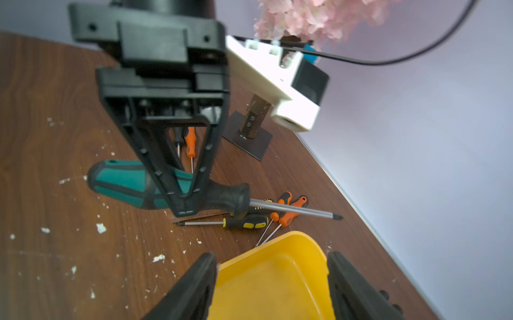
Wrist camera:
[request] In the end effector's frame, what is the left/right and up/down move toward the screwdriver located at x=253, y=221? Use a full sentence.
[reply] It's 1.1 inches left and 6.4 inches down in the gripper's frame.
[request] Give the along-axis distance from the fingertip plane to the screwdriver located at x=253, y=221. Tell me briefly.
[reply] 7.8 inches from the fingertips.
